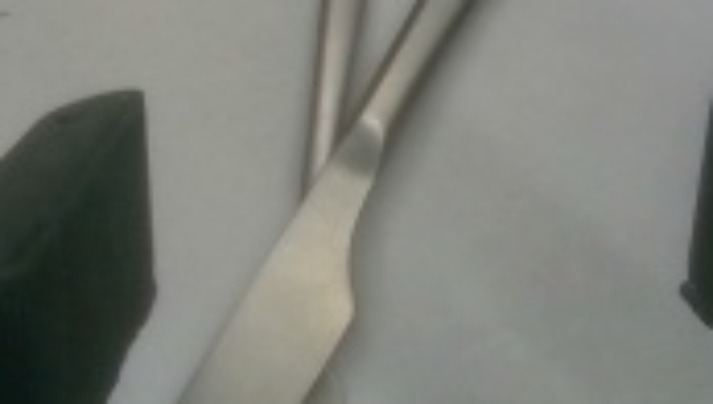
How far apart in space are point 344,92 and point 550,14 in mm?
51

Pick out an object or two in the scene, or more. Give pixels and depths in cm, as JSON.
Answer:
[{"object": "knife", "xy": [311, 274], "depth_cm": 18.0}]

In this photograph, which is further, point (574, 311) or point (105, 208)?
point (574, 311)

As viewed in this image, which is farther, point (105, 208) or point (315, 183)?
point (315, 183)

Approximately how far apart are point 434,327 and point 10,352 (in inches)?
4.90

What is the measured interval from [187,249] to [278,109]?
0.036 meters

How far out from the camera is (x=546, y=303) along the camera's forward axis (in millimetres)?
186

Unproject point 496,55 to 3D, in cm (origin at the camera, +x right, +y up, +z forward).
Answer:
(3.2, 3.3, 20.1)

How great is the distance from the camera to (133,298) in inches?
3.76

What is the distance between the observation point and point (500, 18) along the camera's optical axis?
203mm

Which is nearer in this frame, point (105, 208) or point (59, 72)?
point (105, 208)

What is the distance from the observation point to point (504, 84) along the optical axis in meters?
0.199

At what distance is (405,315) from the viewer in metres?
0.186

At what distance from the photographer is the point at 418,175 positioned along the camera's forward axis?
7.63 inches

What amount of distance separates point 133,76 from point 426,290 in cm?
8.1

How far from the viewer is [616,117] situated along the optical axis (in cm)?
19.6

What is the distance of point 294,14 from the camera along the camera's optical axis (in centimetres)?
20.5

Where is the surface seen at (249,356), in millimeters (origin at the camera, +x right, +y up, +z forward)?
(-21, -29, 176)
